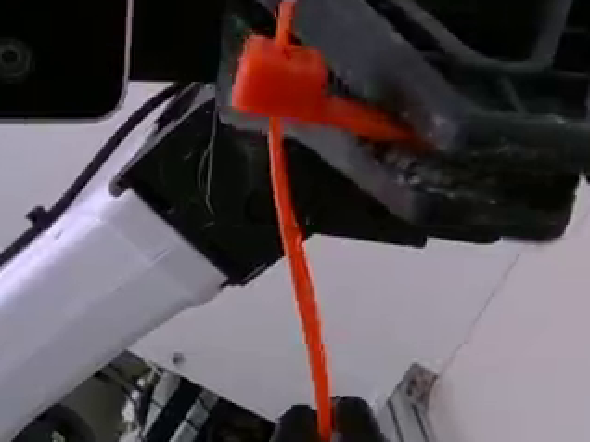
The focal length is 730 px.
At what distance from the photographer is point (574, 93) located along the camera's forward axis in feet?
0.237

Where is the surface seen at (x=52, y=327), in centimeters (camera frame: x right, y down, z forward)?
(-9.2, 4.0, 28.3)

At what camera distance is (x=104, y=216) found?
0.837 feet

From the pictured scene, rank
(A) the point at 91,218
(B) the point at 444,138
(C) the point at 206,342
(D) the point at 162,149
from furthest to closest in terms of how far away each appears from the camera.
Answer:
(C) the point at 206,342 > (A) the point at 91,218 > (D) the point at 162,149 > (B) the point at 444,138

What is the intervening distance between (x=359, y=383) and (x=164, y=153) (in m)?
0.735

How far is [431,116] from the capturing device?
0.063 metres

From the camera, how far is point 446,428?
2.776ft

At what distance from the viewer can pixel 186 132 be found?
233 mm

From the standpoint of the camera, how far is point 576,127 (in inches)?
2.42

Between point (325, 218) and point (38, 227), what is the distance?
0.181 meters

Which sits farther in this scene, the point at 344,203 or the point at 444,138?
the point at 344,203

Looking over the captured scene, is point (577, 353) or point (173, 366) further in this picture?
point (173, 366)

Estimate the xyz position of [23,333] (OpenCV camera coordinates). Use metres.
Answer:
(-0.105, 0.043, 0.288)

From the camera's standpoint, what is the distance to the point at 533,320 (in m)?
0.790

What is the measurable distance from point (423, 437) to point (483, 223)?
0.825 meters

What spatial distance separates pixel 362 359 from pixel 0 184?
1.556 ft

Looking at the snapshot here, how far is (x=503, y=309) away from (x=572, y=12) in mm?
810

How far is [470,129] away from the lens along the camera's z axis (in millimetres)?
61

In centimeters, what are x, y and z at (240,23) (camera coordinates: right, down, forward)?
(-0.9, -3.3, 12.1)

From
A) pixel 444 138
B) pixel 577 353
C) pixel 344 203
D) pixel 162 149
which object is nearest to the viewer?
pixel 444 138

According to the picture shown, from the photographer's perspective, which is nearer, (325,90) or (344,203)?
(325,90)

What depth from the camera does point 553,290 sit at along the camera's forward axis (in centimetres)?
78.0
